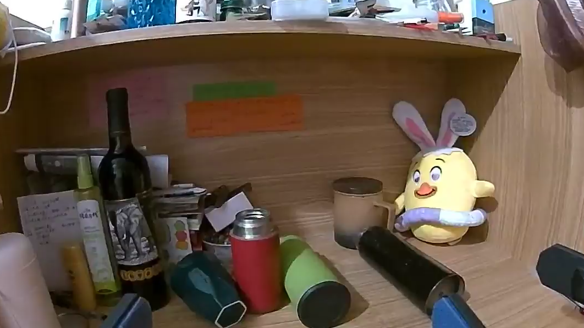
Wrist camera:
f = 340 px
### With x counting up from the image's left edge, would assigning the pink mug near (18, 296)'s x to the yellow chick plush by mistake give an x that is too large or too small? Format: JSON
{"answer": "too small"}

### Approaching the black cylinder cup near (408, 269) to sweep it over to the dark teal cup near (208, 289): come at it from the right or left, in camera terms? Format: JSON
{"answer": "right"}

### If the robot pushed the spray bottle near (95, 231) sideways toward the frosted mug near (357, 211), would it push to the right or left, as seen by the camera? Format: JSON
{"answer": "right"}

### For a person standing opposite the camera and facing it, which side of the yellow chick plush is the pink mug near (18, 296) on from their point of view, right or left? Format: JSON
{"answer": "right"}

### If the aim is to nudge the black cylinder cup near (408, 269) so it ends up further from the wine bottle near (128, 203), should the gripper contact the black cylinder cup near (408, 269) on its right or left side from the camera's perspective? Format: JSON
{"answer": "left"}

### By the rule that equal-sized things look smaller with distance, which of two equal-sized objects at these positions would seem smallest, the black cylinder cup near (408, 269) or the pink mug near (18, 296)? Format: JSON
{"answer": "the black cylinder cup"}

